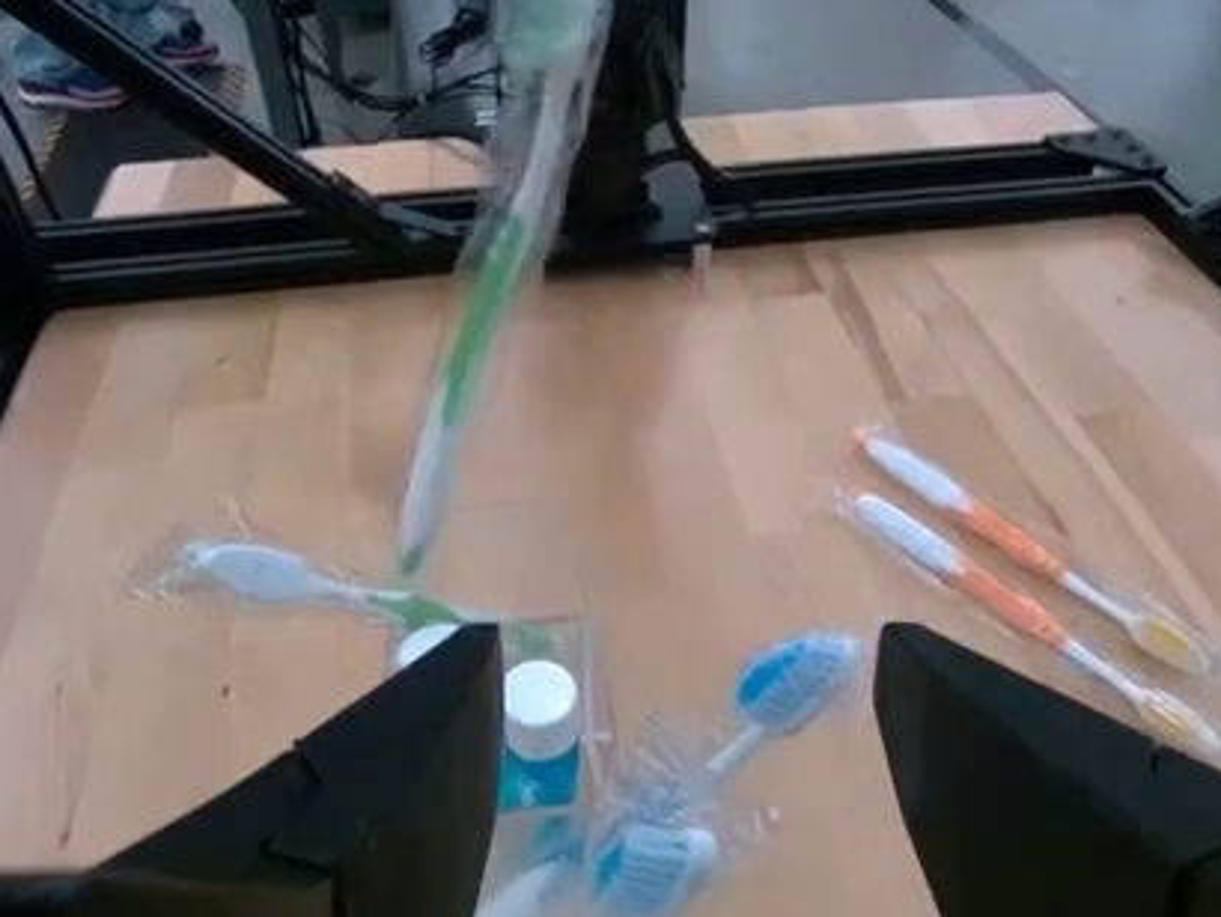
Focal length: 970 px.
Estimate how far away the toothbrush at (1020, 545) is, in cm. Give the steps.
True size ≈ 18.5 cm
Edges: (854, 435), (1207, 668)
Size in the image = √((1207 - 854)² + (668 - 435)²) = 423 px
Depth = focal length × true size / size in the image = 970 × 18.5 / 423 = 42.4 cm
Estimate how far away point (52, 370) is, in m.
0.540
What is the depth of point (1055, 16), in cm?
318.6
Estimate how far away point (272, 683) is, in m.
0.392
